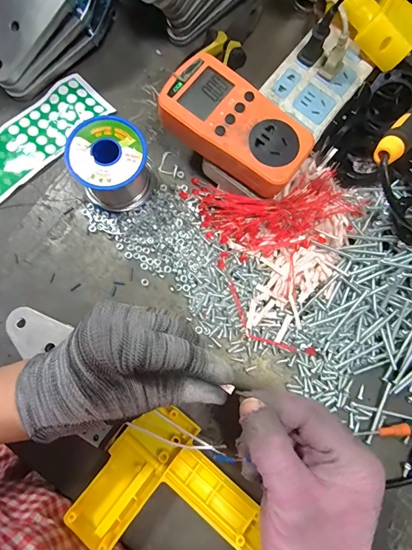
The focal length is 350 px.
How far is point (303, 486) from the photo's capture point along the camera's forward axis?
0.193 metres

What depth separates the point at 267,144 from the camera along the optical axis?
284 mm

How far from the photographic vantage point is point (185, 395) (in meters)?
0.223

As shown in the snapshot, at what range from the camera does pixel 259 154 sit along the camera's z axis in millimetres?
280

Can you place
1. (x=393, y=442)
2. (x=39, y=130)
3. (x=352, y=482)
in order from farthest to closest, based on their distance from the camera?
(x=39, y=130) → (x=393, y=442) → (x=352, y=482)

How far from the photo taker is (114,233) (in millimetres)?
335

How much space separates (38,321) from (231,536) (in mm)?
233

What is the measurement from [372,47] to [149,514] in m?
0.477

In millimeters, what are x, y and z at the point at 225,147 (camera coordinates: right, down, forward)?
(16, -104, 281)

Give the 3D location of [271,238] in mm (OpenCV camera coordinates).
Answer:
(61, -34, 324)

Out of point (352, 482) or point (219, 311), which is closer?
point (352, 482)

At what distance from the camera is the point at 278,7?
400mm

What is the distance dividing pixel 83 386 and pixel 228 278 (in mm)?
168

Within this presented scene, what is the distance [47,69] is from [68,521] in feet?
1.345

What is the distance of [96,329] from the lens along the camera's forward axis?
0.652 feet

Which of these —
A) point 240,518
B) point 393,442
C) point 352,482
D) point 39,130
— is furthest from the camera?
point 39,130

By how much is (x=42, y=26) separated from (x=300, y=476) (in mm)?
411

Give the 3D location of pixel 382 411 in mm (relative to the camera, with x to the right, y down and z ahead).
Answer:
(160, 124, 315)

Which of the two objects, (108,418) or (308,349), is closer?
(108,418)

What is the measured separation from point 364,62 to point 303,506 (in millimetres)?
398

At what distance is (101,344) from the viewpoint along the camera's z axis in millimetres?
197

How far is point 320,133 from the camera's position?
333 mm

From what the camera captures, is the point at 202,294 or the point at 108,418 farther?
the point at 202,294
